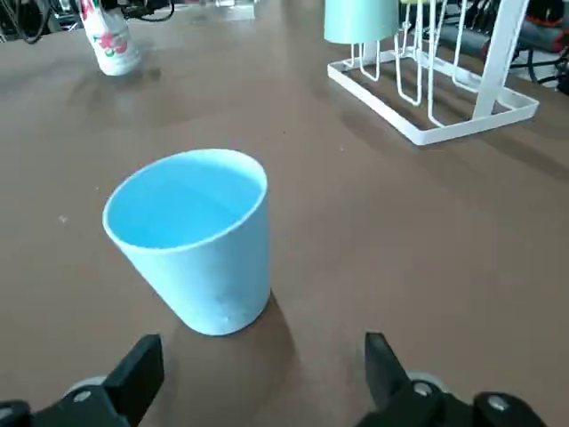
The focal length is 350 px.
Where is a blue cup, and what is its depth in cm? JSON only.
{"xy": [187, 218], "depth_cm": 20.0}
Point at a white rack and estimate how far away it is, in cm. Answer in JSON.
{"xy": [489, 88], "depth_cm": 30.5}
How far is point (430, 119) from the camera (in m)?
0.33
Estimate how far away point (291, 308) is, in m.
0.21
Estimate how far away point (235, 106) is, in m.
0.44
